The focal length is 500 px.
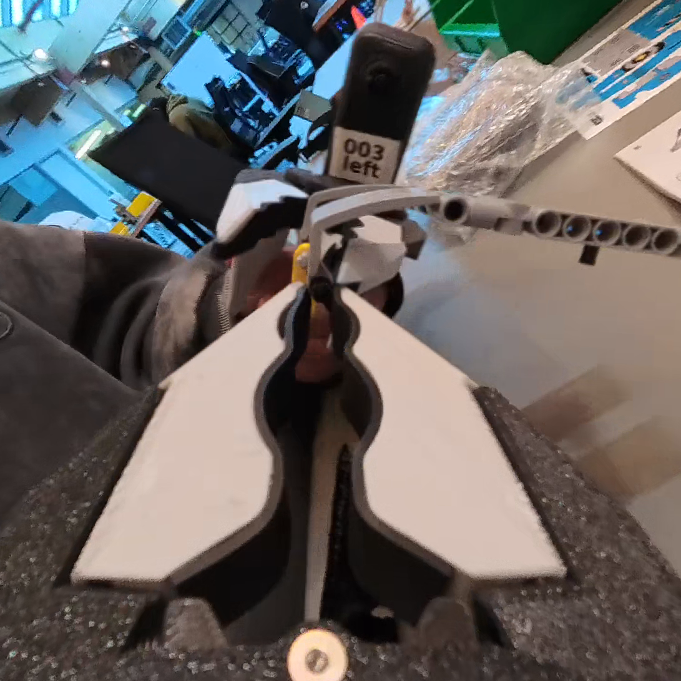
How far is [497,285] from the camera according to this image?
0.309 m

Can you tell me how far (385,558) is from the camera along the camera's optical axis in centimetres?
7.0

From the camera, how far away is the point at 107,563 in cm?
6.4

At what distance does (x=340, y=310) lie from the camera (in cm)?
12.2

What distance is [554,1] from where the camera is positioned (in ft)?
1.404

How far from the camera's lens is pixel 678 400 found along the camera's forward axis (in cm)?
19.1

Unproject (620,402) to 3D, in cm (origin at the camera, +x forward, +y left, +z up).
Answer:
(20.6, -11.1, -2.4)

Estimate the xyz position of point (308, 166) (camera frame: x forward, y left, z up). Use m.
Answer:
(0.866, 0.061, 0.303)

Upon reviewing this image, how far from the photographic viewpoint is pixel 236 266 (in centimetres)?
21.3

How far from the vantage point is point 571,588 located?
63 millimetres

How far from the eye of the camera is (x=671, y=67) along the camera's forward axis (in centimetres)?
32.8

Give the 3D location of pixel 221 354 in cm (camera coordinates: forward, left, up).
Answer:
(10.3, 2.5, -0.3)
